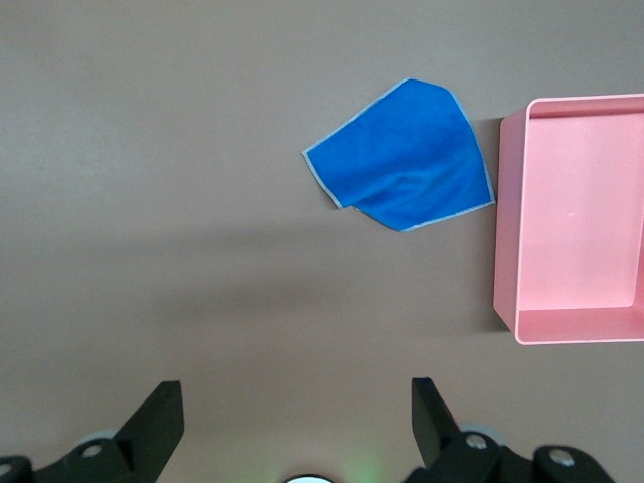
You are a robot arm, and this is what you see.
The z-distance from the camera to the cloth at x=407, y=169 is 23.0 in.
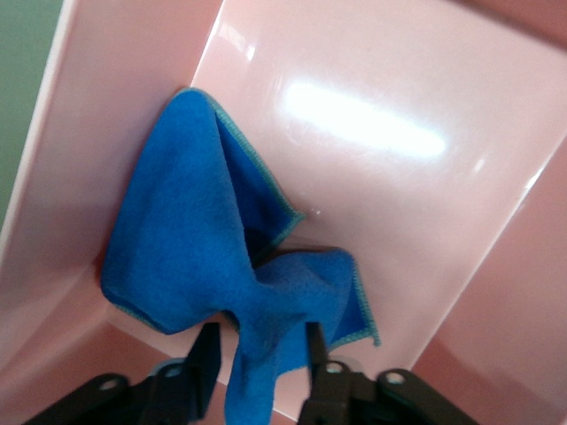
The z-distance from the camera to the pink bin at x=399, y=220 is 8.8 in.
